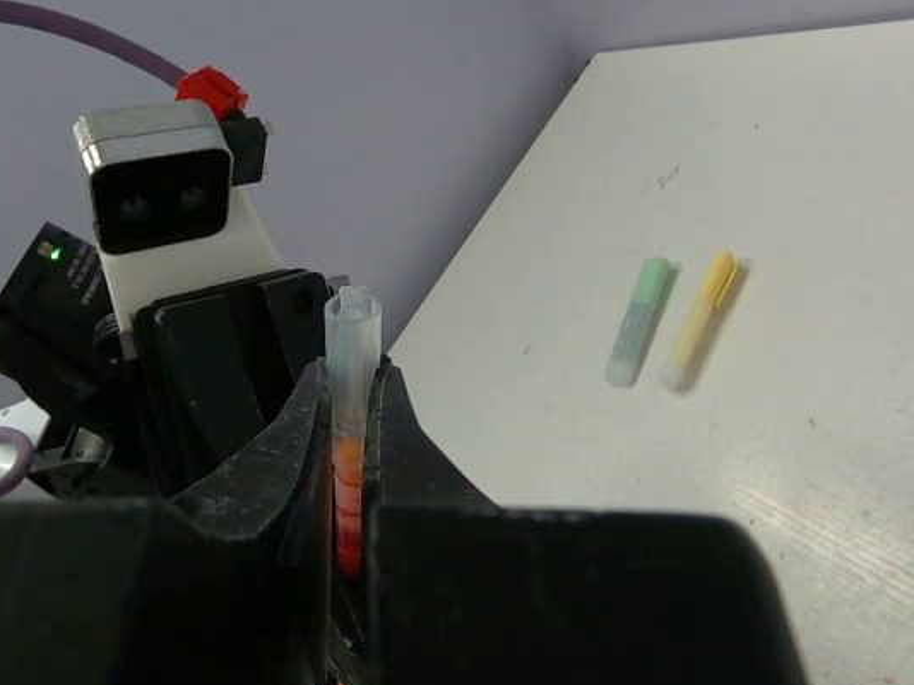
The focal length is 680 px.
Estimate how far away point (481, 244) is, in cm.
84.2
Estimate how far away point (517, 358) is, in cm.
67.9
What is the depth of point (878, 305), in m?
0.44
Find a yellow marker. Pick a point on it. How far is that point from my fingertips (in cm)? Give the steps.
Where the fingertips would meet: at (356, 380), depth ≈ 14.9 cm
Yellow marker: at (721, 273), depth ≈ 52.7 cm
Forward = object depth - fingertip depth = 52.7 - 14.9 = 37.8 cm
Right of the fingertips ≈ 27.4 cm
Down from the fingertips ≈ -3.7 cm
Total distance = sqrt(forward^2 + right^2 + down^2) = sqrt(37.8^2 + 27.4^2 + (-3.7)^2) = 46.8 cm
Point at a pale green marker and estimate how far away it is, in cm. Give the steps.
Position in the image: (646, 300)
Opposite edges: (617, 386), (659, 259)
Span in pixels = sqrt((659 - 617)^2 + (386 - 259)^2) = 134 px
True span ≈ 11.8 cm
Depth = focal length * true span / span in pixels = 680 * 11.8 / 134 = 59.9 cm
